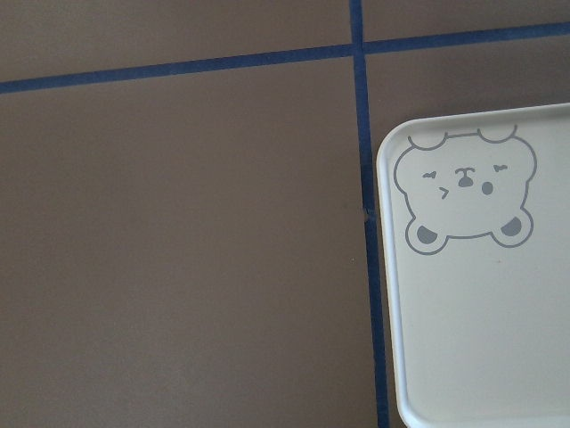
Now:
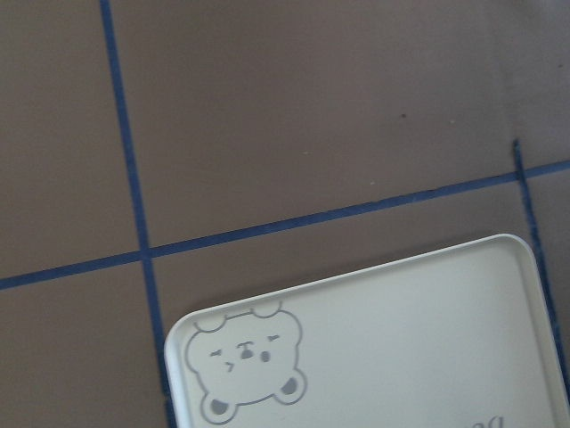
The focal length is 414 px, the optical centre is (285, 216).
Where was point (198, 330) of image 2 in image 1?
[412, 145]
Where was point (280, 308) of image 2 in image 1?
[513, 134]
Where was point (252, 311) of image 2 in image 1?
[478, 132]
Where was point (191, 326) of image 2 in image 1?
[405, 139]
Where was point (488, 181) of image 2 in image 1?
out of view
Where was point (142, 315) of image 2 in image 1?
[350, 120]
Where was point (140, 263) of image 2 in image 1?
[351, 59]
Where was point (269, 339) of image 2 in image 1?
[495, 168]
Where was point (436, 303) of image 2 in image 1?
out of view
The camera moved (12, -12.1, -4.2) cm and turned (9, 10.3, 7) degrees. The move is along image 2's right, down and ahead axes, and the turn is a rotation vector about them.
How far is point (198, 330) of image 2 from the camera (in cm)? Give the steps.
Same point in image 1: (412, 145)
Lens distortion: small
With the camera's turn undone = (412, 145) rotated by (-9, -10.3, -7) degrees = (328, 202)
Disparity in x = 328 - 198 = 130 px
Pixels from centre = 328 - 285 = 43 px
Depth = (focal length * move right - pixels from centre * move ahead) / disparity = (414 * 12 - 43 * (-4.2)) / 130 = (4968 - (-180.6)) / 130 = 5148.6 / 130 = 39.6 cm
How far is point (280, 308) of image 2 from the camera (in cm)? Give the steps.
Same point in image 1: (513, 134)
Lens distortion: small
With the camera's turn undone = (513, 134) rotated by (-9, -10.3, -7) degrees = (414, 183)
Disparity in x = 414 - 280 = 134 px
Pixels from centre = 414 - 285 = 129 px
Depth = (focal length * move right - pixels from centre * move ahead) / disparity = (414 * 12 - 129 * (-4.2)) / 134 = (4968 - (-541.8)) / 134 = 5509.8 / 134 = 41.1 cm
